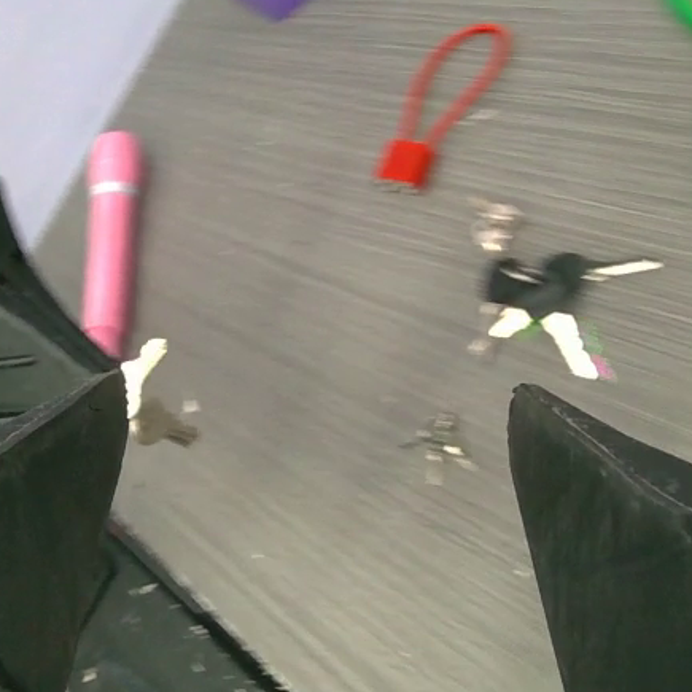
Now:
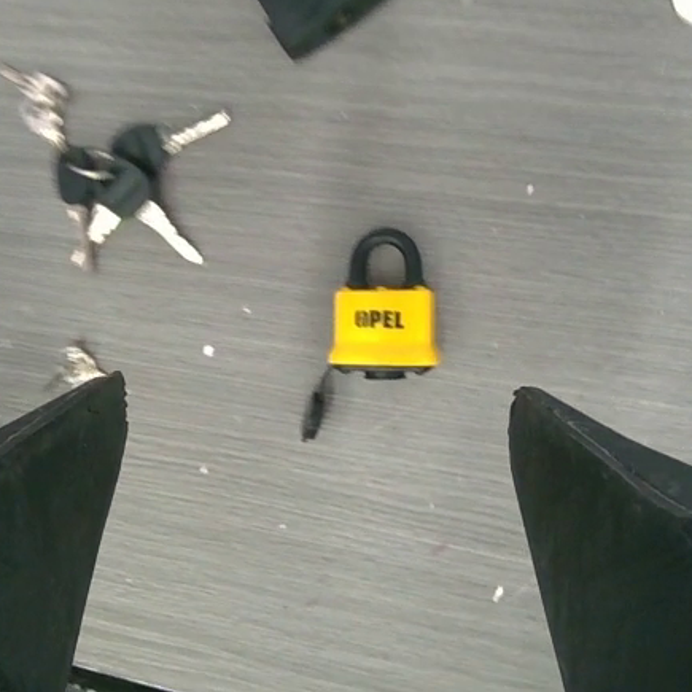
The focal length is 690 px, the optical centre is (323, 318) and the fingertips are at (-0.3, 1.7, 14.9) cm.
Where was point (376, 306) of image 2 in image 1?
out of view
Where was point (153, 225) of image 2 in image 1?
[555, 335]
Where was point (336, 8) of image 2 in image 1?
out of view
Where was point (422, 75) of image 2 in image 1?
out of view
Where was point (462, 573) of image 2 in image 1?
out of view
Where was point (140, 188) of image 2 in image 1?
[555, 301]
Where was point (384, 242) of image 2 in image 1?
out of view
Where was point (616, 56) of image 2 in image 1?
out of view
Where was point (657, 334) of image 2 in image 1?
out of view
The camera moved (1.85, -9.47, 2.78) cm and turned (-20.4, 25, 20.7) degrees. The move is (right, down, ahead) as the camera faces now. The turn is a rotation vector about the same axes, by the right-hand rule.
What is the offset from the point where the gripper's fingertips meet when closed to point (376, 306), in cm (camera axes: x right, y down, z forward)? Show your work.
Match in image 1: out of view, so can't triangulate
Depth by eye ~ 30.7 cm
Right of the camera = (x - centre x) * depth / focal length = (376 - 323) * 30.7 / 690 = 2.4 cm
Down from the camera = (y - centre y) * depth / focal length = (306 - 318) * 30.7 / 690 = -0.5 cm
From the fingertips = (right, down, depth) - fingertips = (2.4, -0.5, 30.7) - (-0.3, 1.7, 14.9) = (2.7, -2.2, 15.8) cm
If I closed now, would that point be between the fingertips? no
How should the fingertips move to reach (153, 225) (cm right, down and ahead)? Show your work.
Match in image 1: (555, 335)
Lens distortion: small
With the camera's turn undone = (555, 335) rotated by (20.4, -25, -20.7) degrees = (198, 55)
Disparity in y = 55 - 225 = -170 px
Pixels from centre = 55 - 318 = -263 px
Depth = (focal length * move down - pixels from centre * move ahead) / disparity = (690 * (-9.47) - (-263) * 2.78) / (-170) = (-6534.3 - (-731.14)) / (-170) = -5803.16 / (-170) = 34.1 cm
Right of the camera = (x - centre x) * depth / focal length = (153 - 323) * 34.1 / 690 = -8.4 cm
Down from the camera = (y - centre y) * depth / focal length = (225 - 318) * 34.1 / 690 = -4.6 cm
From the fingertips = (right, down, depth) - fingertips = (-8.4, -4.6, 34.1) - (-0.3, 1.7, 14.9) = (-8.1, -6.3, 19.2) cm
If I closed now, would that point be between the fingertips? no
